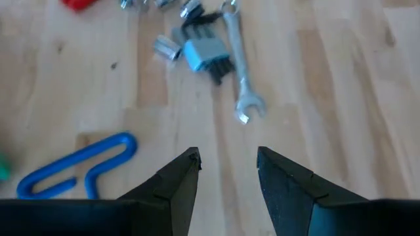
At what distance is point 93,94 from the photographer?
207mm

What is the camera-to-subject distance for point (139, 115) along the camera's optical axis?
0.204 m

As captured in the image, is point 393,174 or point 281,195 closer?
point 281,195

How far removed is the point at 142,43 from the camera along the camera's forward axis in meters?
0.226

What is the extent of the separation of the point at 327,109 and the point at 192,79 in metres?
0.142

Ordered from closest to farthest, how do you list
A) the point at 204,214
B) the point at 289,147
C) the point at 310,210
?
the point at 310,210
the point at 204,214
the point at 289,147

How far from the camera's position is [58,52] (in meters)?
0.218

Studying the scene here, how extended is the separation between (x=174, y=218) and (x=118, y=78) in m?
0.187

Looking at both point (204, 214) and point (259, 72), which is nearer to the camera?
point (204, 214)

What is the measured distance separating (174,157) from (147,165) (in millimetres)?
24

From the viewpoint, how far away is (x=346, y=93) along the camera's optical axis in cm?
22.2

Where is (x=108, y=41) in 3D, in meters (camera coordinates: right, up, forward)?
(-0.110, 0.083, 0.224)

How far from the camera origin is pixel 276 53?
0.757 ft

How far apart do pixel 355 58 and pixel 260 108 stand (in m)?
0.128

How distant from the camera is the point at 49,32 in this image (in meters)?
0.224

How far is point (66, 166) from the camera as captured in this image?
0.606 feet

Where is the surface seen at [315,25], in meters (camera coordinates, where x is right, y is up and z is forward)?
(0.120, 0.110, 0.244)
